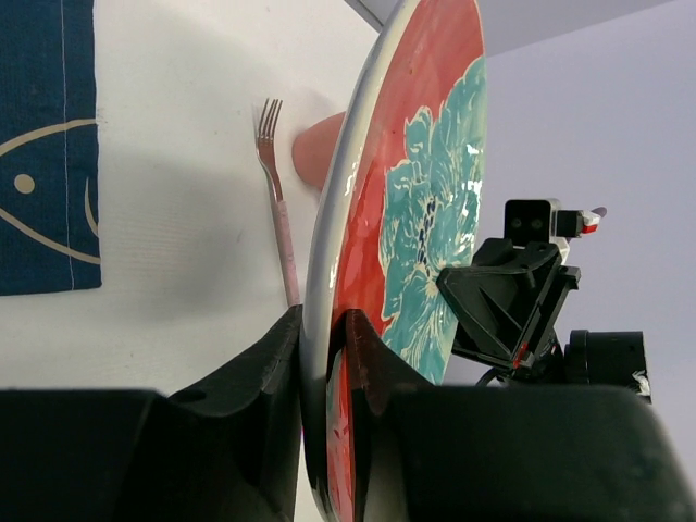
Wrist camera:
- Pixel (294, 252) vs pixel (338, 201): is the first one farther from the camera? (Y/N)
- Y.
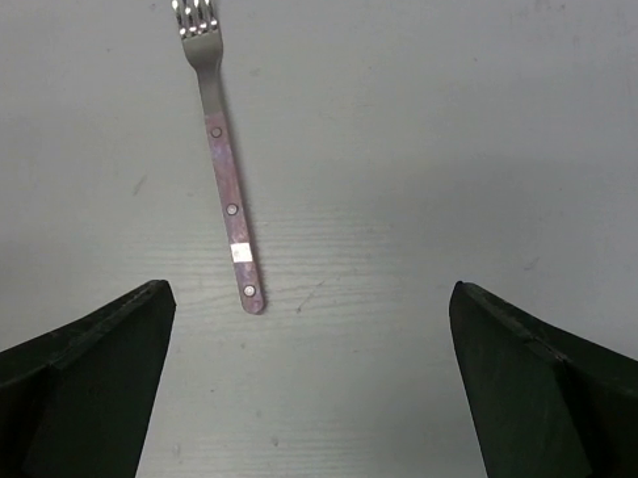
- Pixel (552, 306) vs pixel (508, 477): is the first one farther from the camera? (Y/N)
- Y.
